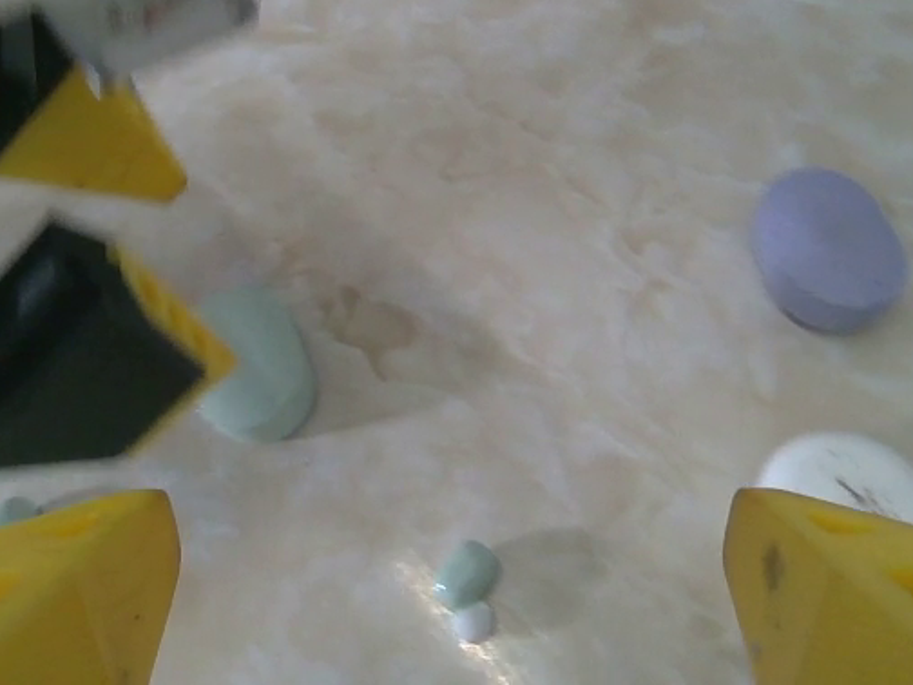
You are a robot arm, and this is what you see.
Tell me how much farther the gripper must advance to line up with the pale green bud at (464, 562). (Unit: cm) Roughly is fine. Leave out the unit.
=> 9
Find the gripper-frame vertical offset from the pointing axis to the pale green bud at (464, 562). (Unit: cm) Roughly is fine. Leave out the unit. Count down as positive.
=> 11
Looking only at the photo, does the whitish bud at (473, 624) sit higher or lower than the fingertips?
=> lower
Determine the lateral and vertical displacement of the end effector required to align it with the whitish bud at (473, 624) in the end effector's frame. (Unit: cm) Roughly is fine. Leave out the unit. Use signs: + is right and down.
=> 1, 12
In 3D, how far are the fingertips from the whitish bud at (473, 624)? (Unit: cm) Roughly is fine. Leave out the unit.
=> 14
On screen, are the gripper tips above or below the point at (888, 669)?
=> above
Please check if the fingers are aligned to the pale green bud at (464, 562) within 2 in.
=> no
